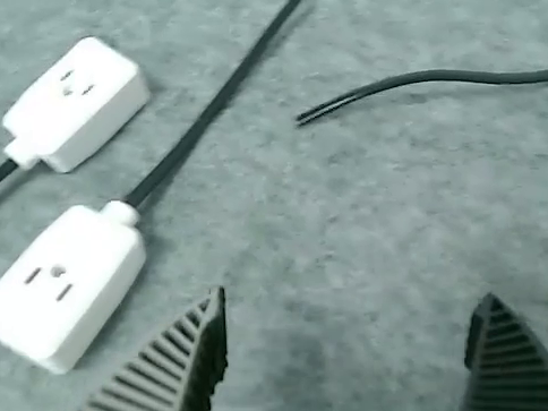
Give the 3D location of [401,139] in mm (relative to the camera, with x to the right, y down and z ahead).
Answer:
(50, -26, 201)

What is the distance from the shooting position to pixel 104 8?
0.241m

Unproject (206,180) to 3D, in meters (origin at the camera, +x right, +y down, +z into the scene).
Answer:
(-0.026, -0.009, 0.195)

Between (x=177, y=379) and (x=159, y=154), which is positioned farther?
(x=159, y=154)

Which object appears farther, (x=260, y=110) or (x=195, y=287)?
(x=260, y=110)

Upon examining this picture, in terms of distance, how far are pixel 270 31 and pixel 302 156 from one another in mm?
62

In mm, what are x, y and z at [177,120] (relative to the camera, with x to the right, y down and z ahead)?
(-39, -34, 208)

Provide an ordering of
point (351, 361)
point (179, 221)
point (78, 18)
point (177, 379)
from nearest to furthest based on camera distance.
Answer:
point (177, 379), point (351, 361), point (179, 221), point (78, 18)

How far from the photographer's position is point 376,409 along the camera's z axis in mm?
154

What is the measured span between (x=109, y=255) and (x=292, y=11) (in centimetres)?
13.5

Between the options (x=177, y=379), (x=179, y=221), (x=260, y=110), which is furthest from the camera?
(x=260, y=110)

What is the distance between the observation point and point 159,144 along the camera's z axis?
0.203 meters

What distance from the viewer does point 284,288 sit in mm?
173

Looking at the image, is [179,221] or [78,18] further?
[78,18]

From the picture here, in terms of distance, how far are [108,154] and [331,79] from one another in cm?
9.6

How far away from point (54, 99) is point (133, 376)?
5.26 inches

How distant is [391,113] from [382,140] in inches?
0.56

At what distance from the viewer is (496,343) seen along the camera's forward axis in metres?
0.096

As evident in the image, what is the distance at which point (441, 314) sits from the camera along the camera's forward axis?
0.168 meters

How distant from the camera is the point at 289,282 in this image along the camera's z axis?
174 mm

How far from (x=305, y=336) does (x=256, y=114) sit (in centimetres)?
9.2

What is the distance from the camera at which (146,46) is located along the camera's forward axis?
0.229 metres

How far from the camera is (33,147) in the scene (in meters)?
0.187
